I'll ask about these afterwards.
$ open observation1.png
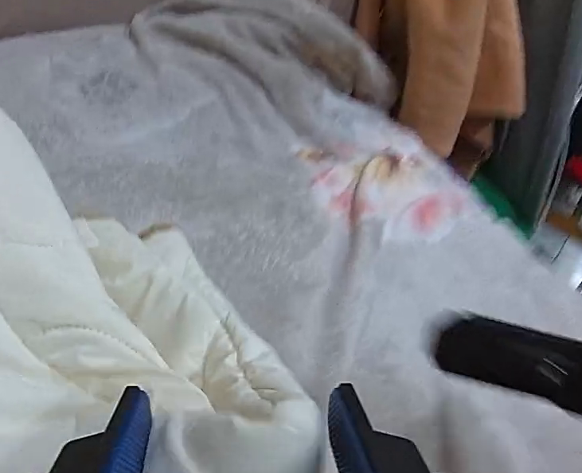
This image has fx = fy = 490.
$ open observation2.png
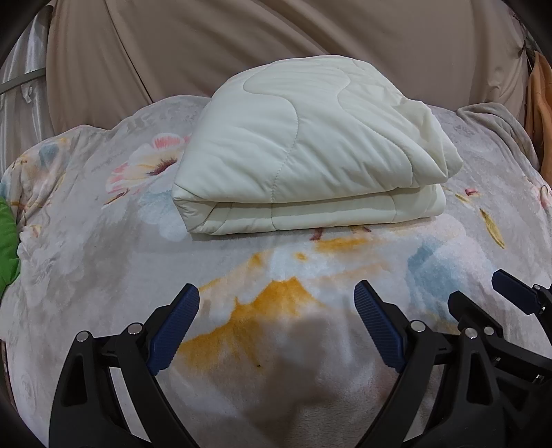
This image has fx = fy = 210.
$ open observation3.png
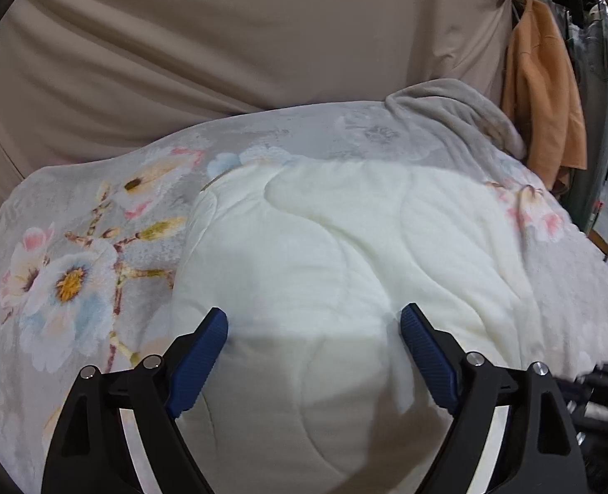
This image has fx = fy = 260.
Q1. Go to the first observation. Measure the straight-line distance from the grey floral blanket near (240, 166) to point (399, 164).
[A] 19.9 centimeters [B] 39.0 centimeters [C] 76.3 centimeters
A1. A

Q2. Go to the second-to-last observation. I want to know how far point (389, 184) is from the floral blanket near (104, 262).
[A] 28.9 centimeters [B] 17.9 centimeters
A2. A

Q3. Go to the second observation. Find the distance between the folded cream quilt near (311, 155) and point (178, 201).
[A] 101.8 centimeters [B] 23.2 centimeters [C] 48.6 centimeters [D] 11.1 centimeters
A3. D

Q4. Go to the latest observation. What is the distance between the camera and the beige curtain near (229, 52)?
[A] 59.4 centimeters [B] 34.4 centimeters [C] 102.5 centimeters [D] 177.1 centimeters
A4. B

